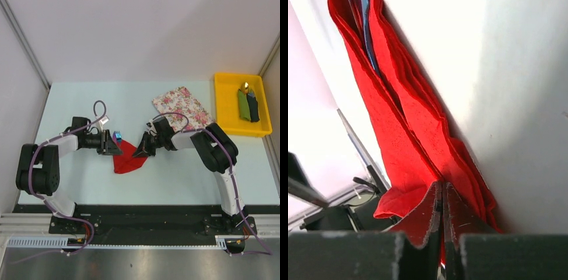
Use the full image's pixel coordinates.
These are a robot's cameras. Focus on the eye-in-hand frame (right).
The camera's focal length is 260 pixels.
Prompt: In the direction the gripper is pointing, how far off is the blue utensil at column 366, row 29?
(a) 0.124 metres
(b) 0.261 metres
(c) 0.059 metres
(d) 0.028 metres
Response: c

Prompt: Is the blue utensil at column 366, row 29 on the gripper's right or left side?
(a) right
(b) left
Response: b

